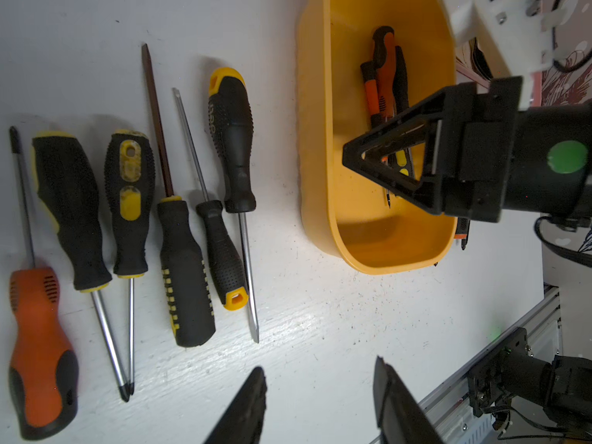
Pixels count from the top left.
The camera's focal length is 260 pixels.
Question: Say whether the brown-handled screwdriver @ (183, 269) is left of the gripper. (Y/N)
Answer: Y

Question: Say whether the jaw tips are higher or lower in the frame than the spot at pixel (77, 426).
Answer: In the frame, the jaw tips appear higher than the spot at pixel (77, 426).

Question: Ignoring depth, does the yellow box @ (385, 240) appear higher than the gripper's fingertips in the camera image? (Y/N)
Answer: Y.

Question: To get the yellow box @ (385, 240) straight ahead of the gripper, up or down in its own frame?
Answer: Go down.

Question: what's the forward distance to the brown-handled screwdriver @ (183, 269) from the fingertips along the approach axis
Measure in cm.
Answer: Around 7.5cm to go.

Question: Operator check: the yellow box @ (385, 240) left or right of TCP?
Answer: Easy: right.

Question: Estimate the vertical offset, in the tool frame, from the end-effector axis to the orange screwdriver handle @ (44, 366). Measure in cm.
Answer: Move 3.3cm down.

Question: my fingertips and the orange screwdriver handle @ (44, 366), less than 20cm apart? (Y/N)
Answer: Y

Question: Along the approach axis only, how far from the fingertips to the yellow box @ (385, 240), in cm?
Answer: 19.3cm forward.

